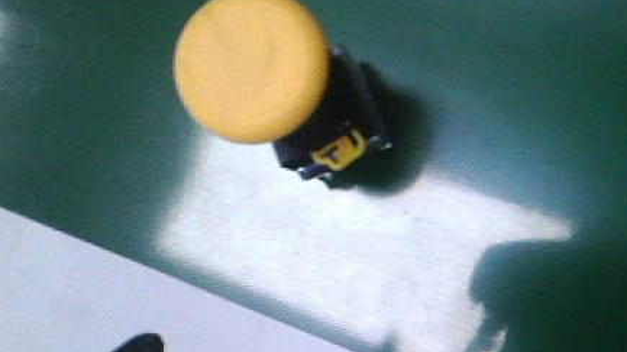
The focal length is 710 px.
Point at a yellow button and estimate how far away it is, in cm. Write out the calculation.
Location: (252, 49)
Edge pixels: (174, 65), (327, 65)
Span in the image = 327 - 174 = 153 px
True span ≈ 3.5 cm
Distance = focal length * true span / span in the image = 710 * 3.5 / 153 = 16.2 cm
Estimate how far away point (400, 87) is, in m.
0.24
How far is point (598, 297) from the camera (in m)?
0.22
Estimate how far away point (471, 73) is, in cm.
23.3
